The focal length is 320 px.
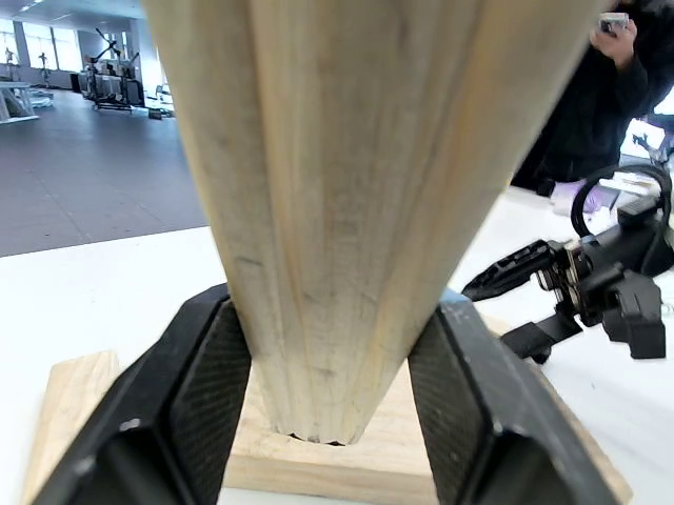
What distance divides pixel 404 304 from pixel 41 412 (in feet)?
0.792

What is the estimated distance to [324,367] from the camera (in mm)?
81

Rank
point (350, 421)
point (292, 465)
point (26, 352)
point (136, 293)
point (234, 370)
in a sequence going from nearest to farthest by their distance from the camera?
point (234, 370) → point (350, 421) → point (292, 465) → point (26, 352) → point (136, 293)

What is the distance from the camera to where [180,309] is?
2.72 inches

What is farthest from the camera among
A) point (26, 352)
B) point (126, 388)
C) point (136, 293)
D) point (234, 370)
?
point (136, 293)

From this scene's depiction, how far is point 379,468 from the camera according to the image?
16.8 cm

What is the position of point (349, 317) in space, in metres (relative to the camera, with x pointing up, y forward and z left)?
(-0.010, 0.066, -0.003)

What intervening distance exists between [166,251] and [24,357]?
0.601ft

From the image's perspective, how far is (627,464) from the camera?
0.226 meters

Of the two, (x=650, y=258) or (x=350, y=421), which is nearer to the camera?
(x=350, y=421)

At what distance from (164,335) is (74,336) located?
25.3 centimetres

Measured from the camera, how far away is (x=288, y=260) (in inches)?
2.20

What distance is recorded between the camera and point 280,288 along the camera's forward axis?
0.061m

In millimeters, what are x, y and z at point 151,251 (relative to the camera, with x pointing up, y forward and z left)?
(20, 378, 219)

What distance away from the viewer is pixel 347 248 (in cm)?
5.3

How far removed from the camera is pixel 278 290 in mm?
61

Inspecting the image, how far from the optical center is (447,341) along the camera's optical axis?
6.3cm

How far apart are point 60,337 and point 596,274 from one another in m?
0.399

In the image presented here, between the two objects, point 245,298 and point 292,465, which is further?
point 292,465

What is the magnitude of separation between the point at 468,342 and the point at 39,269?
405 millimetres

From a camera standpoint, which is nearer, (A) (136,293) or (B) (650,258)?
(B) (650,258)

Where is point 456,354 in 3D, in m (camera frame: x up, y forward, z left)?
(-0.016, 0.060, -0.023)

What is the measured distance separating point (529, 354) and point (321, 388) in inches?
9.97
